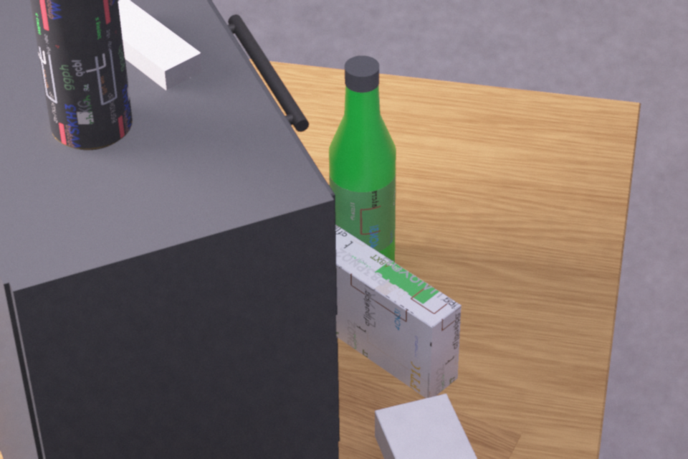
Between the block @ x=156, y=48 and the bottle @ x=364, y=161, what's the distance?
Straight line: 38 centimetres.
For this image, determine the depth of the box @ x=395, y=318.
I'd say 148 centimetres.
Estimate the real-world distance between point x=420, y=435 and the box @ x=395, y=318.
Straight line: 11 centimetres.
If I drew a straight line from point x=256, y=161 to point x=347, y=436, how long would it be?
About 43 centimetres, straight-line.
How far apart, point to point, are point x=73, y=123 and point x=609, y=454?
Around 138 centimetres.
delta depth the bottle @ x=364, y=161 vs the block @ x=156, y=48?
Roughly 35 centimetres farther from the camera.
